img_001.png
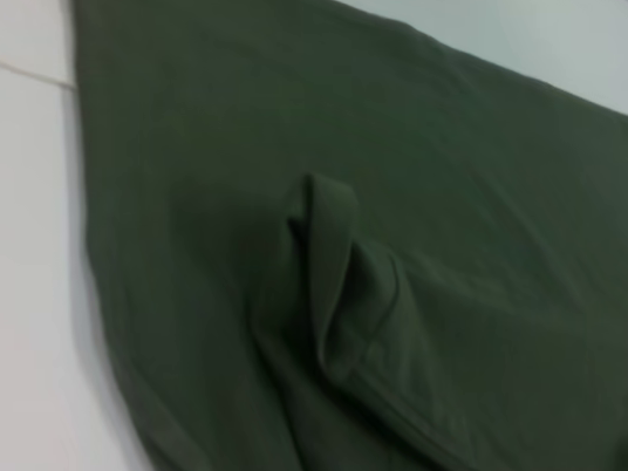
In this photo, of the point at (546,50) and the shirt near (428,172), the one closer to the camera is the shirt near (428,172).
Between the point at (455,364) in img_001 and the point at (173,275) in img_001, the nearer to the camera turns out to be the point at (173,275) in img_001.
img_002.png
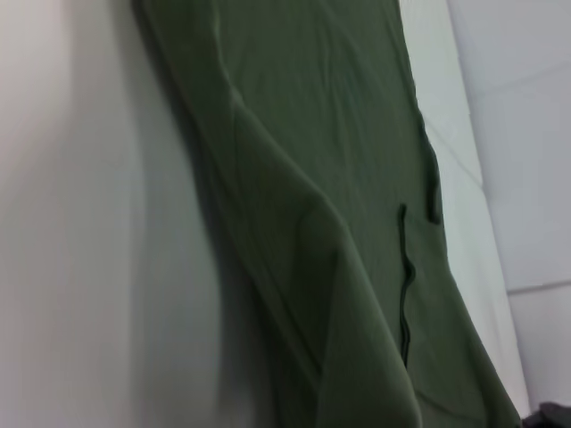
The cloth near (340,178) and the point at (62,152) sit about two hundred forty-four millimetres from each other.
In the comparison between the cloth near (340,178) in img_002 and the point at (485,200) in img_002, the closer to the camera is the cloth near (340,178) in img_002.
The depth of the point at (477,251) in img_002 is seven hundred ninety-eight millimetres.
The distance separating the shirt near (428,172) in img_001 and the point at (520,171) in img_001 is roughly eighty-seven millimetres.
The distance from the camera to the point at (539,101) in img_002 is nine hundred fifty-seven millimetres.
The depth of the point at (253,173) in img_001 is three hundred two millimetres.
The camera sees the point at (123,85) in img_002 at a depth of two hundred forty-three millimetres.
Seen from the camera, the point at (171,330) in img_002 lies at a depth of two hundred thirty millimetres.
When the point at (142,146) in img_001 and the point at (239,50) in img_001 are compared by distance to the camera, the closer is the point at (142,146) in img_001.
